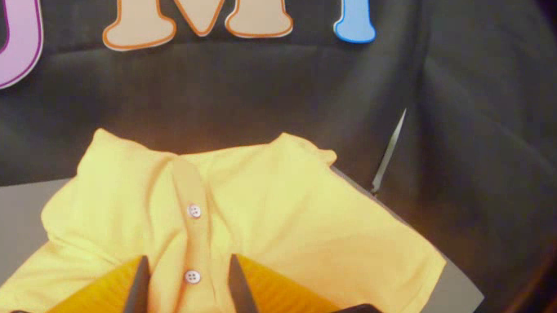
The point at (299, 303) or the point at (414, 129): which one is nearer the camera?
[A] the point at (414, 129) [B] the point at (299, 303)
B
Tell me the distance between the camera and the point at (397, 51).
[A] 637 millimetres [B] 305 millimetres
A
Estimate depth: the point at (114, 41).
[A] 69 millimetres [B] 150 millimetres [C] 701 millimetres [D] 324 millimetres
D
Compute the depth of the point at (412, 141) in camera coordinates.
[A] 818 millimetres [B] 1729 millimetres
A
